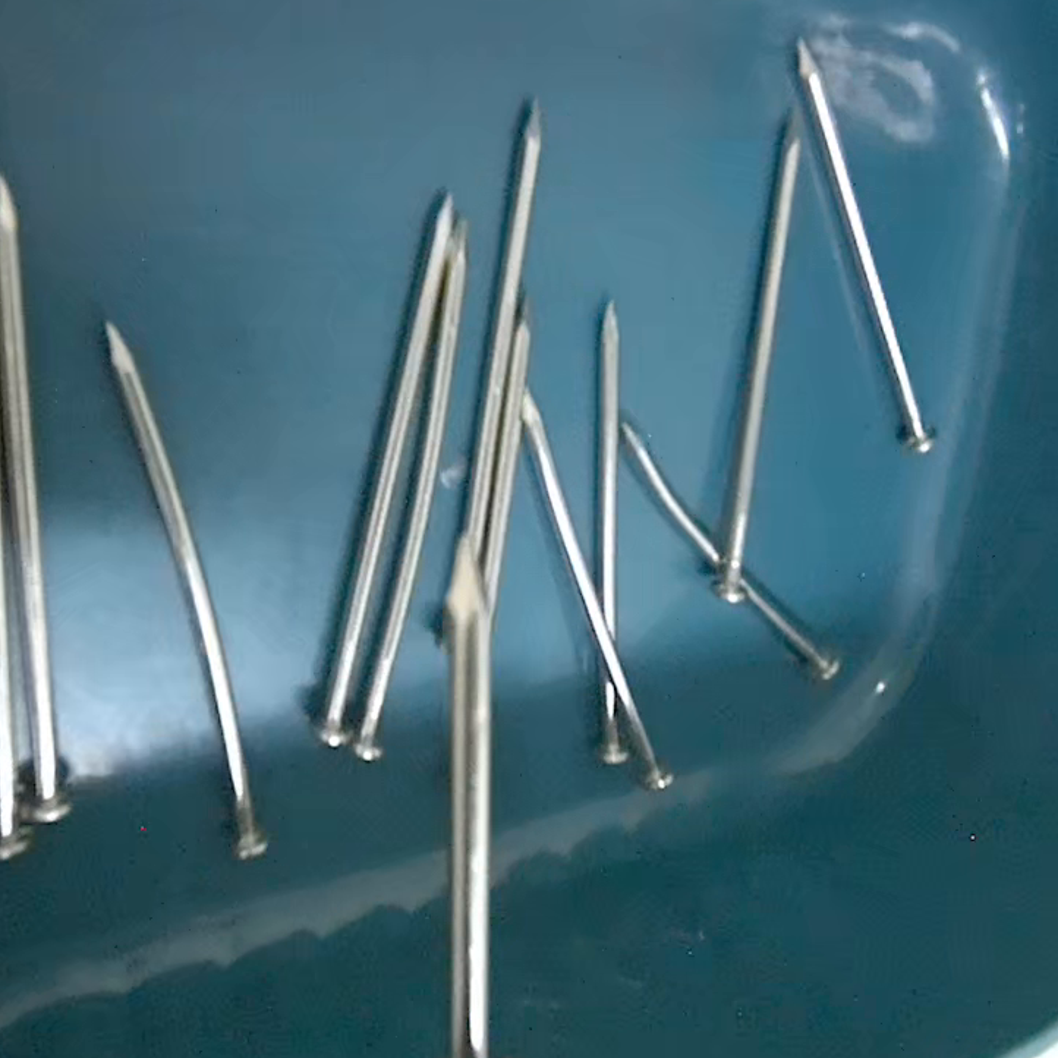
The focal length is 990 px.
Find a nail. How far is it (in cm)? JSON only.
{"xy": [131, 386], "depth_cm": 12.2}
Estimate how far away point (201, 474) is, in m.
0.130
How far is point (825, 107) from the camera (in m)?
0.155
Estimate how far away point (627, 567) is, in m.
0.169
